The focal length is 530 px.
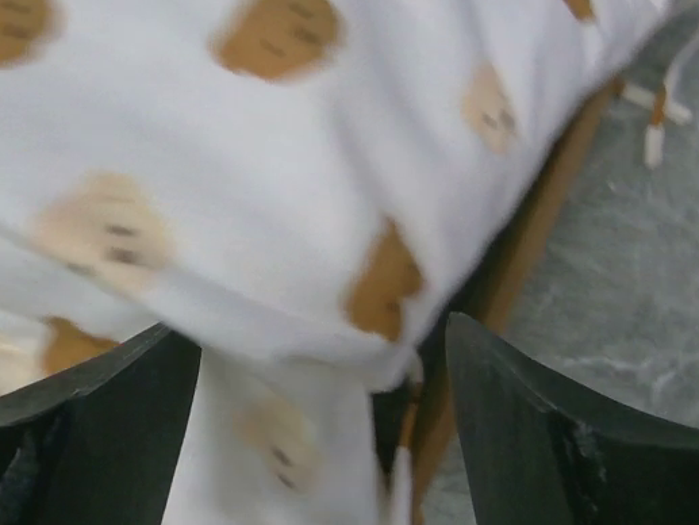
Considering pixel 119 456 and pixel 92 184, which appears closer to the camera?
pixel 119 456

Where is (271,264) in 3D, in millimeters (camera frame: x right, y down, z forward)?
(-20, 0, 138)

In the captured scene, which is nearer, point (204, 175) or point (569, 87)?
point (204, 175)

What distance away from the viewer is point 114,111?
0.14 metres

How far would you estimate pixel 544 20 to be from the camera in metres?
0.21

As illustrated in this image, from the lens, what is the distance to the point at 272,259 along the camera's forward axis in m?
0.14

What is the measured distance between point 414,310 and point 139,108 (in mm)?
97

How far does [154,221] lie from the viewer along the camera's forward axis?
5.21 inches

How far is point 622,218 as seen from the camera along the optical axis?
1.215ft

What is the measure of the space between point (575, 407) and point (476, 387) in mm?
37

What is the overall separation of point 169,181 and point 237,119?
0.03 m

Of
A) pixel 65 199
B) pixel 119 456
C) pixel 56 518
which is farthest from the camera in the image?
pixel 65 199

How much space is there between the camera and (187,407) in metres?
0.14

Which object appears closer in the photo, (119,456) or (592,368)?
(119,456)

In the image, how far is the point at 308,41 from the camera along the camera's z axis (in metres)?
0.16

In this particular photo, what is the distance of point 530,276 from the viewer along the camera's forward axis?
36.6cm

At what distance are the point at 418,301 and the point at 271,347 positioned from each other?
0.168 feet

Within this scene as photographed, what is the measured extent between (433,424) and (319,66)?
0.17 m

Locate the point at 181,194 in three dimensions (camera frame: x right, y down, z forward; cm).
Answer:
(-4.3, -1.8, 13.6)

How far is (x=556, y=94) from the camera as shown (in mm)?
212

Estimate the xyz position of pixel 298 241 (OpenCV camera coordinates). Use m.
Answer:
(-0.014, -0.006, 0.142)

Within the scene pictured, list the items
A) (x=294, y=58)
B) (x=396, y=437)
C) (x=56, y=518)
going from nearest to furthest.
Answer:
(x=56, y=518)
(x=294, y=58)
(x=396, y=437)

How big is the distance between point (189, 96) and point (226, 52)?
0.02 meters
